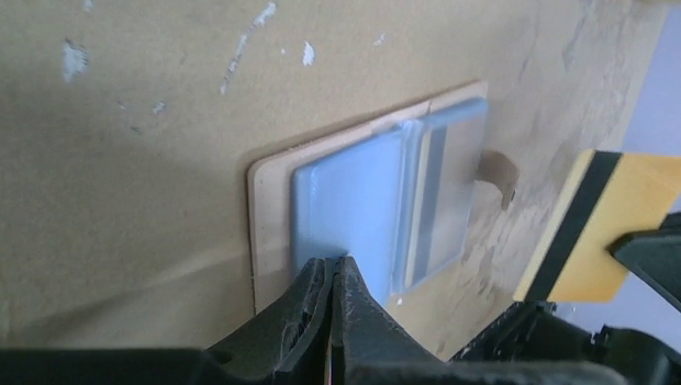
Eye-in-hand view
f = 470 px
Estimate how far from the lens the spot at x=576, y=314 is. Reply in plain English. -> About 75.2 centimetres from the camera.
How far does the camera sit from the spot at x=59, y=208? Reply in plain English. -> The depth is 11.3 centimetres.
How far apart, point to point, are the spot at x=576, y=314 and the spot at x=218, y=19? Reply in plain English. -> Around 79.0 centimetres, point to point.
Work out how far the spot at x=47, y=61 is from the camera's viewpoint. Reply in plain English. -> The depth is 10.1 centimetres.
How far off is the spot at x=361, y=339 from whoever took this picture? Reply in plain English. -> Close to 8.1 centimetres.
Tell me whether the spot at x=647, y=249 is closer to the camera than the spot at x=280, y=35. -> No.
